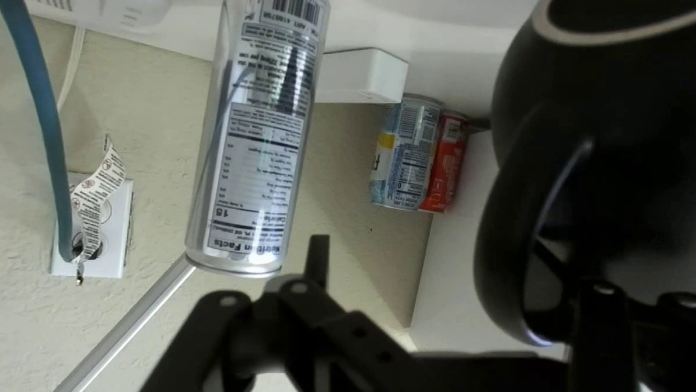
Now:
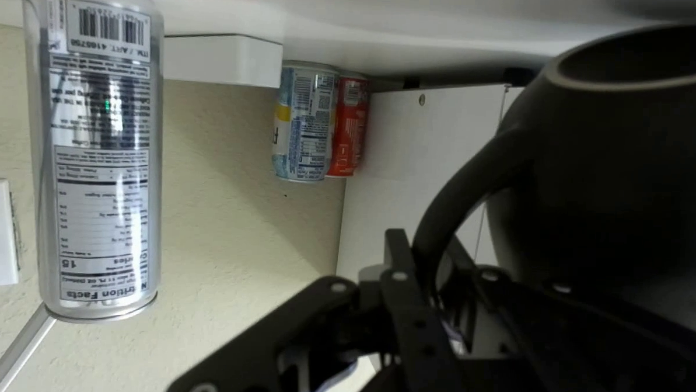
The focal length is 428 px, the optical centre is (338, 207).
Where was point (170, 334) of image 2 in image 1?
hidden
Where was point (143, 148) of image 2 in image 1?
[300, 116]
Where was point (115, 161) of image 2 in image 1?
[278, 123]
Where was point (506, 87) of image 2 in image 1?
hidden
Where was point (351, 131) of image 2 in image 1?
[447, 167]
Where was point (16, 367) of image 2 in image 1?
[126, 337]
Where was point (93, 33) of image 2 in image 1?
[282, 8]
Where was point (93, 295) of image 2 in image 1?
[237, 246]
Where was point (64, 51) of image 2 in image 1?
[257, 21]
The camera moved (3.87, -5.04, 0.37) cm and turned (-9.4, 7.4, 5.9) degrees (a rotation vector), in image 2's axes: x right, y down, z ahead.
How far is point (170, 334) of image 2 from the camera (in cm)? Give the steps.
Match in image 1: hidden, so can't triangulate
Depth ~ 55.0 cm
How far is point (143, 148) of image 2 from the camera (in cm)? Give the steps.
Match in image 1: (300, 116)
Lens distortion: small
Corrected for the turn = (300, 116) rotated by (9.4, -7.4, -5.9) degrees = (226, 44)
Parallax in y = 44 - 148 = -104 px
Pixels from centre = 44 - 207 = -163 px
Depth = (focal length * move down - pixels from centre * move ahead) / parallax = (428 * (-5.04) - (-163) * 0.37) / (-104) = (-2157.12 - (-60.31)) / (-104) = -2096.81 / (-104) = 20.2 cm
